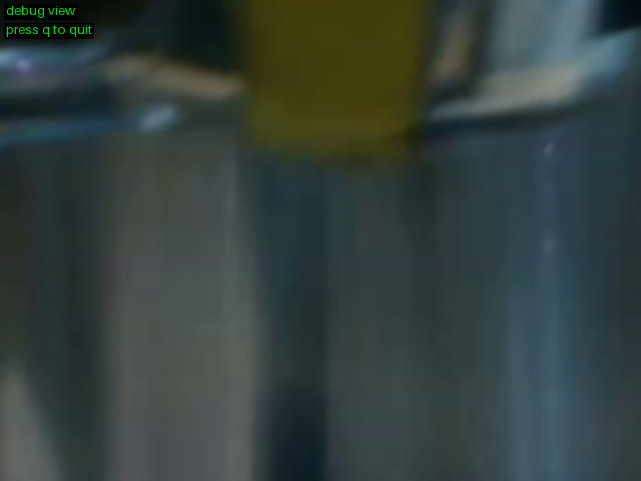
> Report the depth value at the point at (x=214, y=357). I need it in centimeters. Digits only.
19.2
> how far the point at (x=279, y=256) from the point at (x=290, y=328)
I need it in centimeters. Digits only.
1.2
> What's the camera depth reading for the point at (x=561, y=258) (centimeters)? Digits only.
18.4
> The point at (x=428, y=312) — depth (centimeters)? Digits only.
18.7
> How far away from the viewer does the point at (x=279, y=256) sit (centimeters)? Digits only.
18.6
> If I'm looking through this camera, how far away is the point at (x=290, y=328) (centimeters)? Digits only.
18.9
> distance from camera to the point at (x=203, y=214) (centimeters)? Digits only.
18.5
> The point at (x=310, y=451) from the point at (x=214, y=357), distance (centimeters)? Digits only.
2.3
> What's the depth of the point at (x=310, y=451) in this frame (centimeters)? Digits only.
19.5
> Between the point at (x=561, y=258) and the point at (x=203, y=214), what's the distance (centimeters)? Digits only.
5.6
